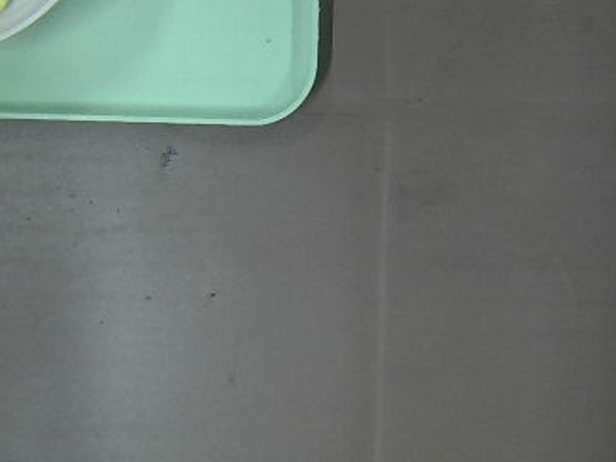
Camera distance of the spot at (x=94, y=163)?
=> Around 44.0 cm.
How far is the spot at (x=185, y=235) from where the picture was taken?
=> Around 44.5 cm.
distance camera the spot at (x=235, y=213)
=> Around 44.2 cm.
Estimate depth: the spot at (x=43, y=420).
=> Around 46.4 cm.
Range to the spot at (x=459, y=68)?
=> Around 42.7 cm.
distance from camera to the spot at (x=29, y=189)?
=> Around 44.4 cm.
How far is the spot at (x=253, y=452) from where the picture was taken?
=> Around 46.4 cm.
